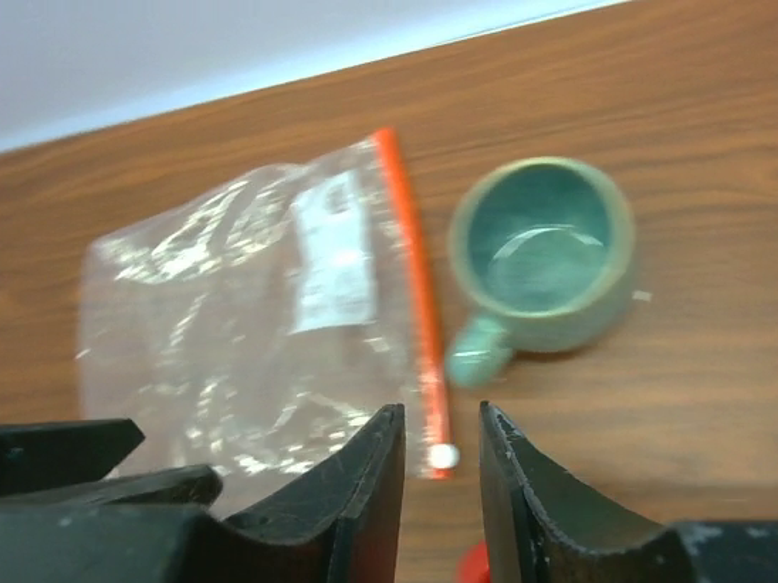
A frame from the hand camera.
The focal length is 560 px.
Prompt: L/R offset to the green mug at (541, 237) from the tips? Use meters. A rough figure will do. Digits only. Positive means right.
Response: 0.07

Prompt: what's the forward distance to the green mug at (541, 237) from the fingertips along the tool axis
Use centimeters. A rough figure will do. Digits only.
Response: 21

